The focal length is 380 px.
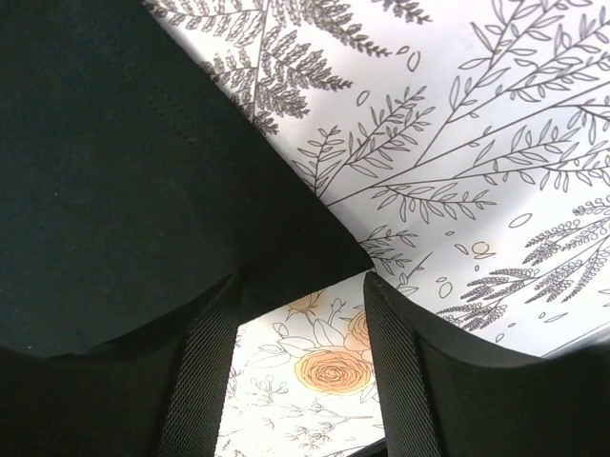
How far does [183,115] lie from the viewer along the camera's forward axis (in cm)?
11.6

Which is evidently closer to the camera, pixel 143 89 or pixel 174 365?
pixel 174 365

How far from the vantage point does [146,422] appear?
0.065 m

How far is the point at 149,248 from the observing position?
148 mm

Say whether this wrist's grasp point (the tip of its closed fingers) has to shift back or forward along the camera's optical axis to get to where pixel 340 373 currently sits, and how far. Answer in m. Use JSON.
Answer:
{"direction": "forward", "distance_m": 0.039}

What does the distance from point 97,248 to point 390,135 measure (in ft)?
0.395

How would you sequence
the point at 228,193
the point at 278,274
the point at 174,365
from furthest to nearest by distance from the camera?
the point at 278,274 → the point at 228,193 → the point at 174,365

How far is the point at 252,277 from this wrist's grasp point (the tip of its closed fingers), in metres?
0.021

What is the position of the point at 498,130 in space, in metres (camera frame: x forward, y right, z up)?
(0.113, 0.059, 0.031)

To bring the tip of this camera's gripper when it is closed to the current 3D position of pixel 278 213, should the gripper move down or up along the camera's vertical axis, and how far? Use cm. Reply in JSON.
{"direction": "up", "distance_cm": 2.6}

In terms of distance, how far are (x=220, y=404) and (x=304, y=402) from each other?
10.0 centimetres

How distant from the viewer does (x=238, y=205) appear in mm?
134

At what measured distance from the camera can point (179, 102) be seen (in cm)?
11.3

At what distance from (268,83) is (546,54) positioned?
0.077 meters

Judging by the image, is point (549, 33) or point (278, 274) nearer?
point (549, 33)

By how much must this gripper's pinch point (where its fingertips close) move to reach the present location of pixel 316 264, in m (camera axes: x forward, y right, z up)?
(-0.002, 0.006, 0.007)

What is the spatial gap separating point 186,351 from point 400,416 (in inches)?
2.21

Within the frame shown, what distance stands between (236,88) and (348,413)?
0.181 meters

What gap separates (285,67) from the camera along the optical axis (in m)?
0.107

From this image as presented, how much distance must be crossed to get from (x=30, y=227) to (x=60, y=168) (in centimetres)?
3.5

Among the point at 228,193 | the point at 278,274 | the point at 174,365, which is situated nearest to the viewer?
the point at 174,365

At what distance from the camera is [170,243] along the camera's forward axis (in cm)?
14.6

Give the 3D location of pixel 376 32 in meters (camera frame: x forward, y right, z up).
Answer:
(0.100, 0.019, 0.054)

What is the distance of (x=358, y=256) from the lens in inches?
5.66

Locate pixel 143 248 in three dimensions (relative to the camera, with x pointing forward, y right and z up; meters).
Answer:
(0.148, -0.064, -0.006)

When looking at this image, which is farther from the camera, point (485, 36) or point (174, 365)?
point (485, 36)

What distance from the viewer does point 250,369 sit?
192mm
